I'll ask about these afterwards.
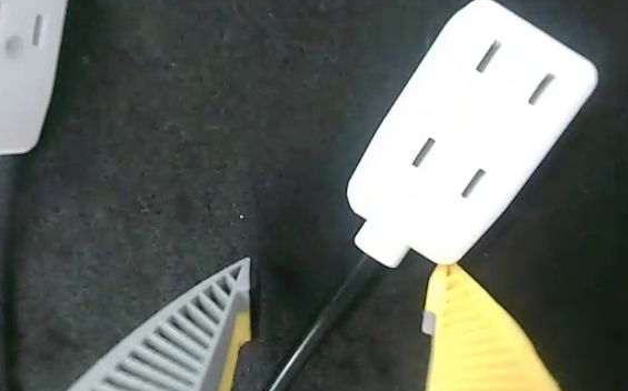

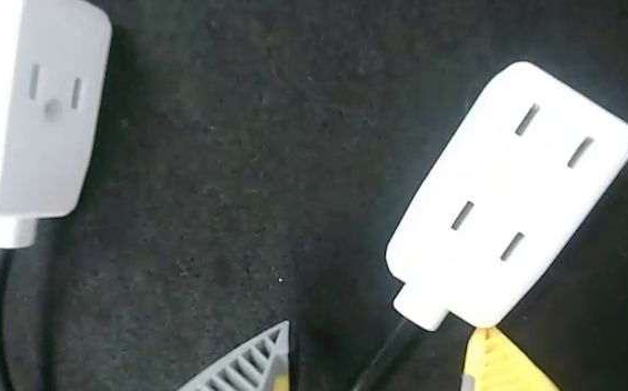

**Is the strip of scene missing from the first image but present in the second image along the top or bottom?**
top

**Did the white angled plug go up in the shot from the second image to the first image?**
yes

